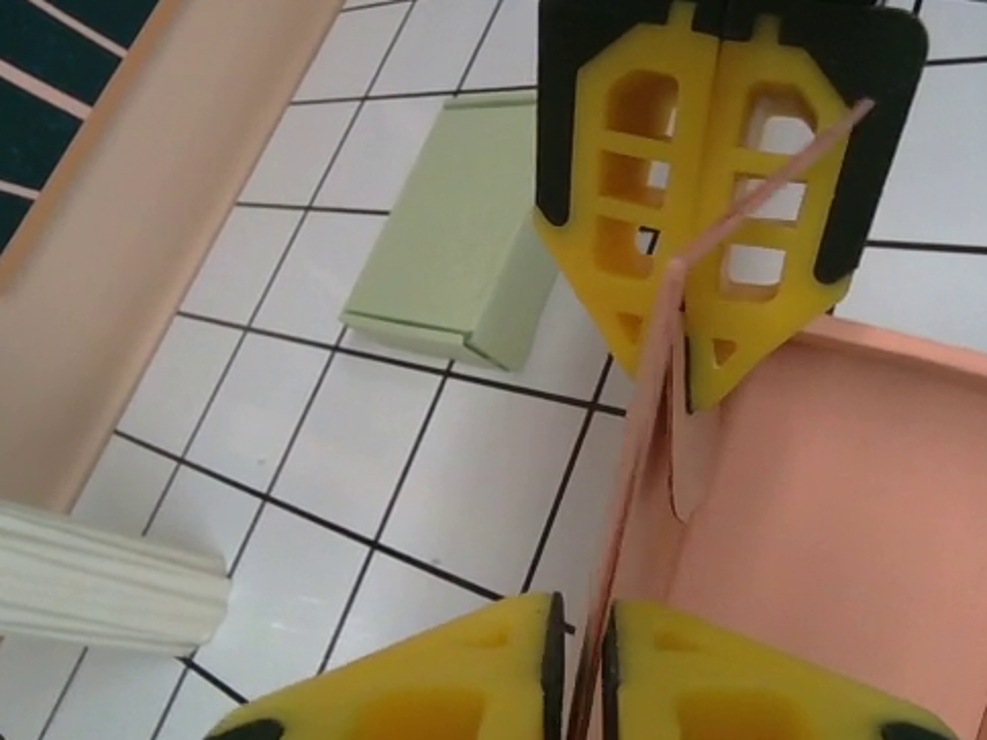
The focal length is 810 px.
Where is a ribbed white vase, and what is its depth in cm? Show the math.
Pixel: (66, 571)
Edge pixels: (65, 641), (79, 523)
Size in pixels = √((79 - 65)² + (641 - 523)²) = 119 px
Physical size ≈ 5.7 cm
Distance = focal length × physical size / size in pixels = 810 × 5.7 / 119 = 38.8 cm
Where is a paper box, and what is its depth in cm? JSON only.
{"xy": [902, 520], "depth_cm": 22.5}
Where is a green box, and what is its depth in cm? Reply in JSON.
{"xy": [457, 235], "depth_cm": 43.4}
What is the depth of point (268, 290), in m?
0.577
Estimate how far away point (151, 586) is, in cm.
42.3
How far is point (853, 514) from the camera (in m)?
0.228
